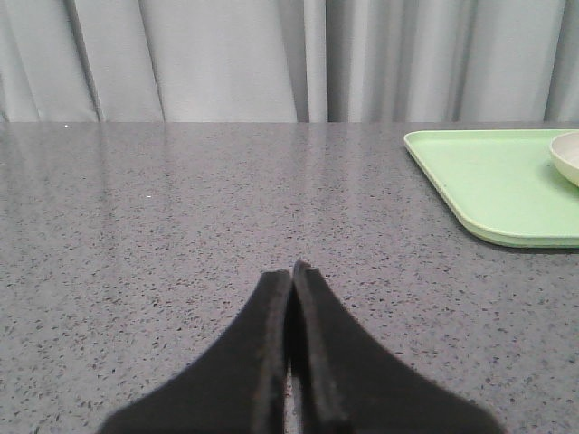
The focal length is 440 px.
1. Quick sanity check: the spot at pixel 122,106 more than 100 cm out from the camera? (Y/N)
N.
